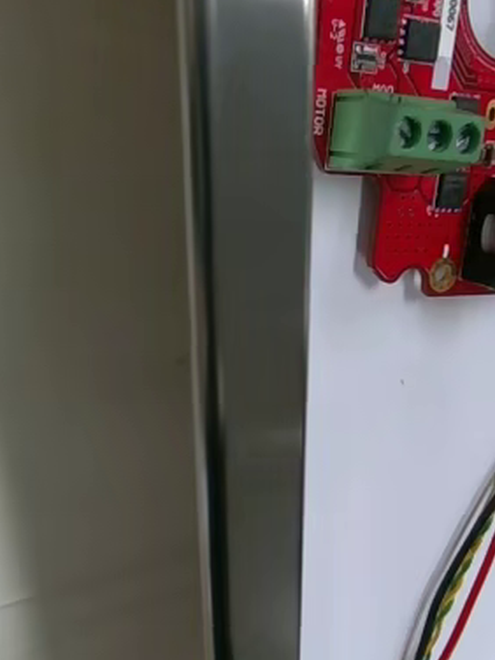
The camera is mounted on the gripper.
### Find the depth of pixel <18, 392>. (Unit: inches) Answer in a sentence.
Relative to the camera, pixel <18, 392> sits at a depth of 4.5 in.

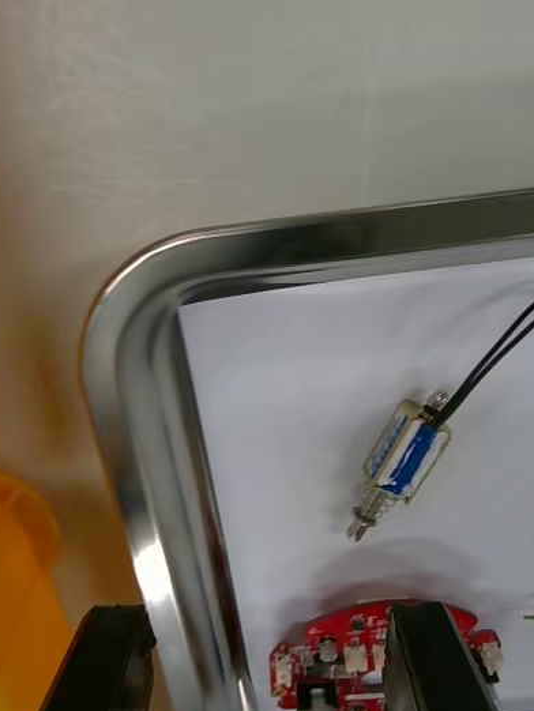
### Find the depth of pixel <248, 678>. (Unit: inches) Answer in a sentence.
Relative to the camera, pixel <248, 678> sits at a depth of 8.7 in.

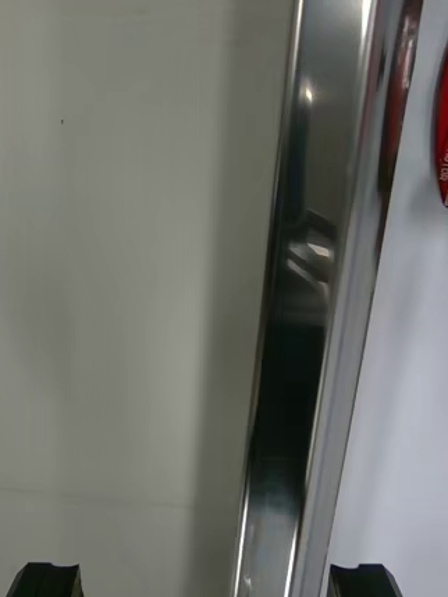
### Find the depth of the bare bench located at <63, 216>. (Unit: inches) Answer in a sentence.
Relative to the camera, the bare bench located at <63, 216> sits at a depth of 4.6 in.

